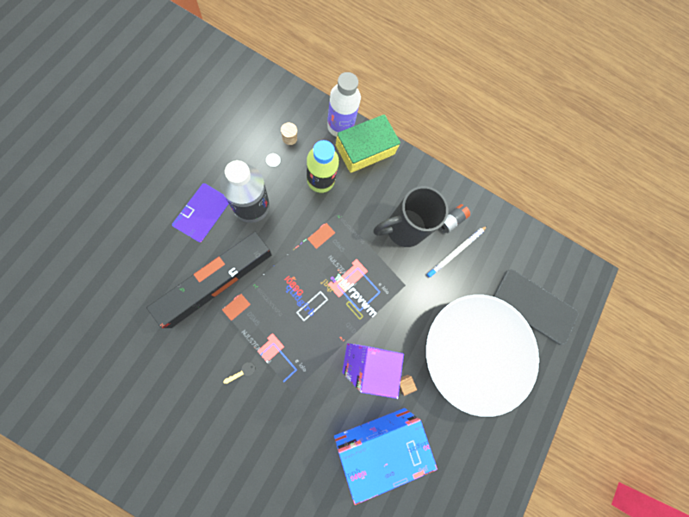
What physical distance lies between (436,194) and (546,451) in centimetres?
43.6

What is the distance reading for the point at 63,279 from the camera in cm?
52.5

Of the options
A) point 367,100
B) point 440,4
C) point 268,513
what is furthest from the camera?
point 440,4

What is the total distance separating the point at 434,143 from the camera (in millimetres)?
1695

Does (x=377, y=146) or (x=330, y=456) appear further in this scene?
(x=377, y=146)

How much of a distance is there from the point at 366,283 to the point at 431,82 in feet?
5.135

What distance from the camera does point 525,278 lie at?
23.58 inches

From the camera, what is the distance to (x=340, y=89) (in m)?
0.519

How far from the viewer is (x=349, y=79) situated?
1.701 feet

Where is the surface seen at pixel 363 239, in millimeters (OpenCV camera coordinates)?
(30, -30, 579)

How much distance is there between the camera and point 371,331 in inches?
22.06

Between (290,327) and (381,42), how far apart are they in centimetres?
174.3

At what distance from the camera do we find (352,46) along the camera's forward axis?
1.756 metres

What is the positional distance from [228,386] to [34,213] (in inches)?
15.72

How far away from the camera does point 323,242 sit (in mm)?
571

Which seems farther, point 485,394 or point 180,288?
point 485,394

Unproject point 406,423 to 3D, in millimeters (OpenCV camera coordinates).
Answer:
(82, 221, 472)
